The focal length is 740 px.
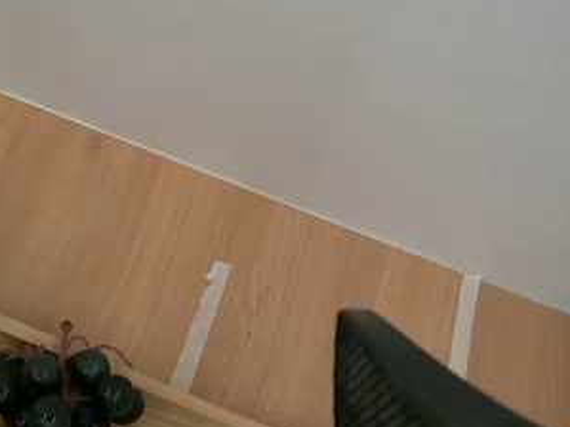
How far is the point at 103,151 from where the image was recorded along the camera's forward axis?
1.643 feet

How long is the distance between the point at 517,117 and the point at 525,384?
0.202m

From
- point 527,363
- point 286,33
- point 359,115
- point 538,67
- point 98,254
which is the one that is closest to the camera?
point 538,67

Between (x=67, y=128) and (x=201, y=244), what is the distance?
12.4 centimetres

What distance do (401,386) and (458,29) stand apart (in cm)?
28.3

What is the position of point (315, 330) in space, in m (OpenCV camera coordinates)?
(0.018, 0.074, 0.484)

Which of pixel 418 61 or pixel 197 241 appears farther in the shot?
pixel 197 241

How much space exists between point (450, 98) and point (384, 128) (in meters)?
0.048

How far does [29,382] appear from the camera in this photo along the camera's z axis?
375 millimetres

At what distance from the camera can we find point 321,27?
367 mm

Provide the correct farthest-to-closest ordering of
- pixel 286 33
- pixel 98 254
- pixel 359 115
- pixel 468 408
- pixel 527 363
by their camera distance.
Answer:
pixel 527 363 → pixel 98 254 → pixel 359 115 → pixel 286 33 → pixel 468 408

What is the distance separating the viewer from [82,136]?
0.502 metres

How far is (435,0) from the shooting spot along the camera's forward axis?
0.334 metres

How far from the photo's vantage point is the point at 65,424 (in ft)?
1.172

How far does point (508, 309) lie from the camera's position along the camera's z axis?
52.7cm

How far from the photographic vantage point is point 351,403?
0.112 metres

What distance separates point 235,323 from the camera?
0.472 m

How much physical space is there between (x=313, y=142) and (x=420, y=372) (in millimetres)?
363

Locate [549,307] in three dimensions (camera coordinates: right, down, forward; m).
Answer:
(0.181, 0.064, 0.537)

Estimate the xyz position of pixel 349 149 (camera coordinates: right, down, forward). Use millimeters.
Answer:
(38, -39, 447)

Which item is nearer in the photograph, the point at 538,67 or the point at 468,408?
the point at 468,408

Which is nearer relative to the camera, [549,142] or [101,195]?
[549,142]

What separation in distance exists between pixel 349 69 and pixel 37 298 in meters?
0.232
